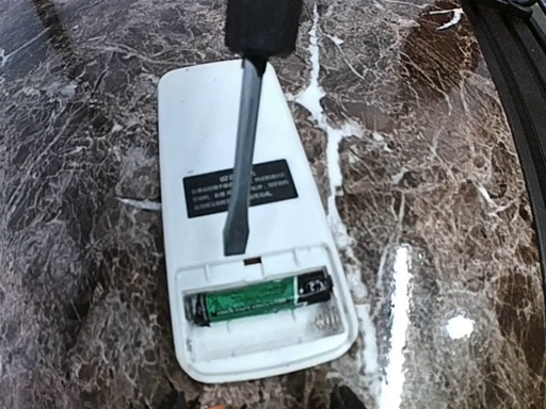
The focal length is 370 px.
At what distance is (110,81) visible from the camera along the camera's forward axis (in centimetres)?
17.8

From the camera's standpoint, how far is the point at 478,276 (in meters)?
0.125

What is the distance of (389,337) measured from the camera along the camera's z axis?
4.47 inches

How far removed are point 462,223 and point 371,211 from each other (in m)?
0.040

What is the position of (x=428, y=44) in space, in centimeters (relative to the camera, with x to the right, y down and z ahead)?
(10.1, -10.3, 20.6)

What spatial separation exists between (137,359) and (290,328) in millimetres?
52

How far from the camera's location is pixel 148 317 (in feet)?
0.376

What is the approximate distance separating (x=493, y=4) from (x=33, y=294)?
379 mm

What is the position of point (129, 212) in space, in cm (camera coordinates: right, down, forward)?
(-5.6, 0.3, 13.6)

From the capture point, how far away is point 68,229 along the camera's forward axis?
131 mm

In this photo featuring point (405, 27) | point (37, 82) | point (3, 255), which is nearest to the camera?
point (3, 255)

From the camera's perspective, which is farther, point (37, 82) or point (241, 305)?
point (37, 82)

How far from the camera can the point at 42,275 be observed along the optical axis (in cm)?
12.0

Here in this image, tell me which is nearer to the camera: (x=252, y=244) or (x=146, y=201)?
(x=252, y=244)

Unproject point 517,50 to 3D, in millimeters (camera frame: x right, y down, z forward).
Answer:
(185, -115, 216)

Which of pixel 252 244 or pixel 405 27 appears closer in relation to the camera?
pixel 252 244

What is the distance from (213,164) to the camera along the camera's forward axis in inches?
4.99

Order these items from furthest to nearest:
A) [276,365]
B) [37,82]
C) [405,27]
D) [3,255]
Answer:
[405,27] > [37,82] > [3,255] > [276,365]

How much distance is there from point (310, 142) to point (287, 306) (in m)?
0.077

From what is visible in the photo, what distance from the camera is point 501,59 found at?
207 mm

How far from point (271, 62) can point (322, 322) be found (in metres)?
0.138

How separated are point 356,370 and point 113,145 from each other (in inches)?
5.35

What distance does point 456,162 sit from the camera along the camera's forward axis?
15.5 cm
